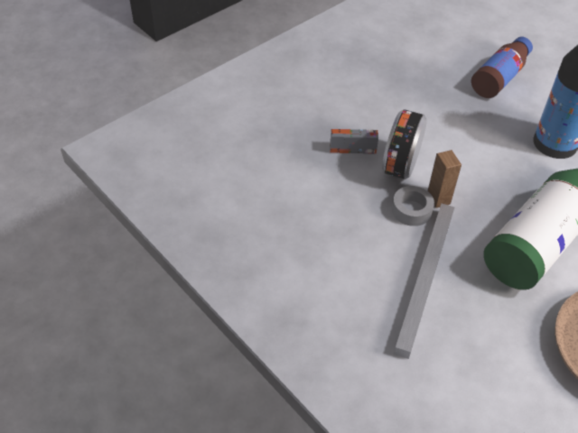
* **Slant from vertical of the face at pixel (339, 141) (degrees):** 3
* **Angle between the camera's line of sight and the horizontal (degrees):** 51
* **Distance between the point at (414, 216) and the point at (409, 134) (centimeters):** 10.0
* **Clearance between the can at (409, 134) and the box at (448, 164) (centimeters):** 2.7
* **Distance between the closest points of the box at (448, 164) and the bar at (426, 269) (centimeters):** 0.5
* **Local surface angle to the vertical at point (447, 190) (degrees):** 0
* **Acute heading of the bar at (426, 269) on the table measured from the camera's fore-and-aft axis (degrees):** 19
